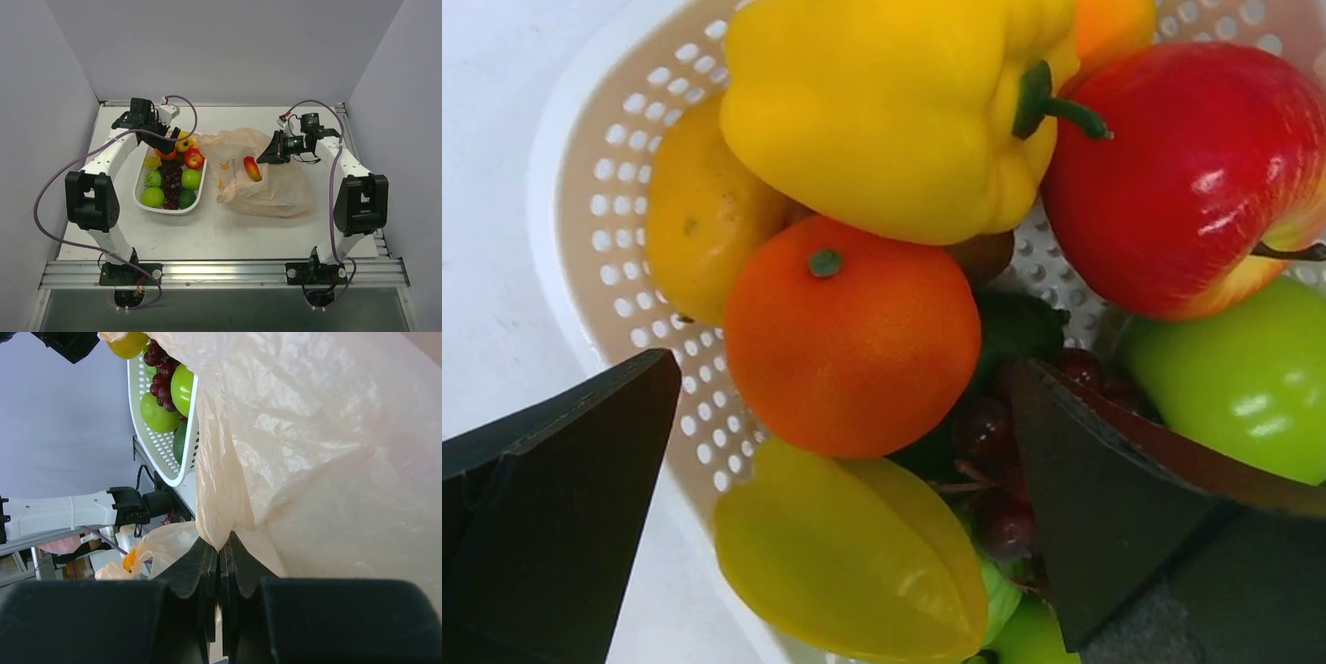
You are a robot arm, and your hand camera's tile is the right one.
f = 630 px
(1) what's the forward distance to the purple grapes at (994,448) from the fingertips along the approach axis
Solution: 0.8 cm
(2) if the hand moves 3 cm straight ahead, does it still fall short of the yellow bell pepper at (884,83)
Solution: Yes
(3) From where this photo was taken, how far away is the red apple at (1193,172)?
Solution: 15.4 cm
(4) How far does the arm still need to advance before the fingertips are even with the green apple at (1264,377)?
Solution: 2.2 cm
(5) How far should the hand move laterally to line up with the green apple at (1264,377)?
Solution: Right 12.9 cm
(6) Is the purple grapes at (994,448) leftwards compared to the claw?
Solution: No
